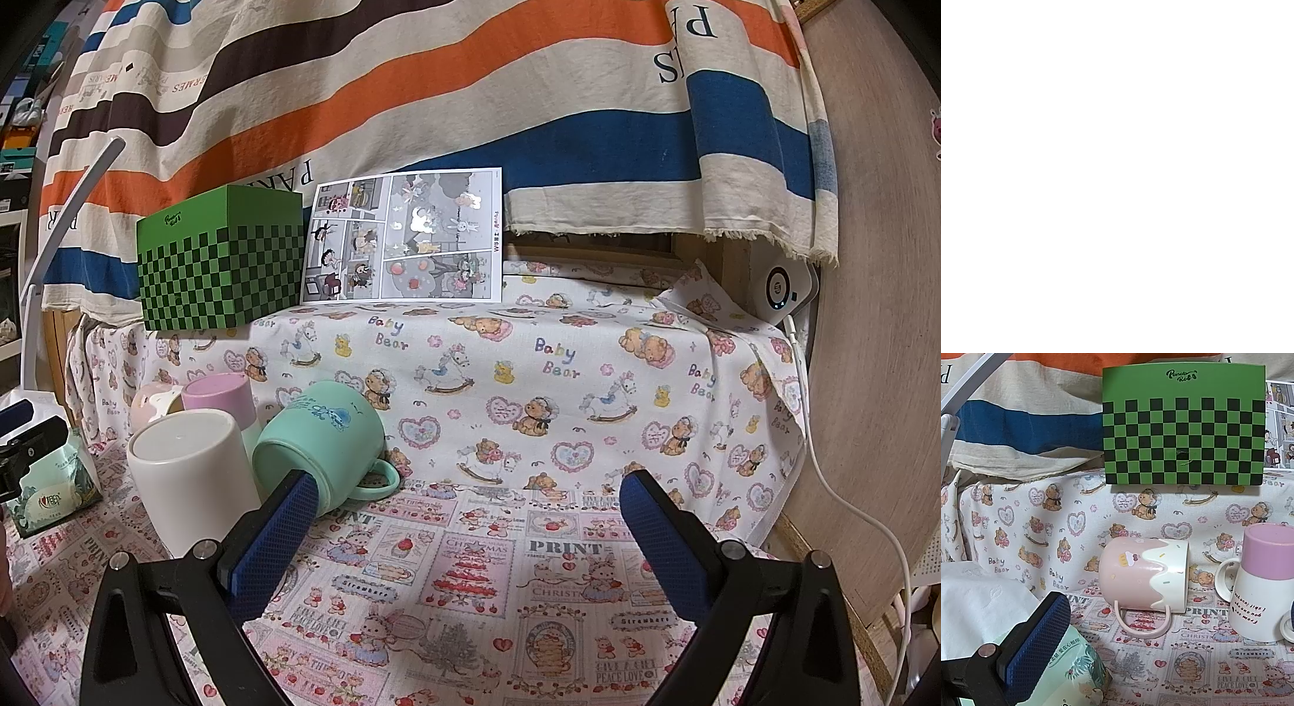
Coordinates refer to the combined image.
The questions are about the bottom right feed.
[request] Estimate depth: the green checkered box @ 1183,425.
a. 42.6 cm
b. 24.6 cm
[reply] b
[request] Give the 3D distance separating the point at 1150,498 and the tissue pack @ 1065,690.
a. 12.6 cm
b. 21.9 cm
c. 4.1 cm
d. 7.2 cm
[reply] b
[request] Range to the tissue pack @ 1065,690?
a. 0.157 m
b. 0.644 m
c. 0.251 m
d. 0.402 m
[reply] a
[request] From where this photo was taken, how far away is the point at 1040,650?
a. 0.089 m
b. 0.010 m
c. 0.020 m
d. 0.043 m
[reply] a
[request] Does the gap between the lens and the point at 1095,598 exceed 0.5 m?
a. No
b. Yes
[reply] a
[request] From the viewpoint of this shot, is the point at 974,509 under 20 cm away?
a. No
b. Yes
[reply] a
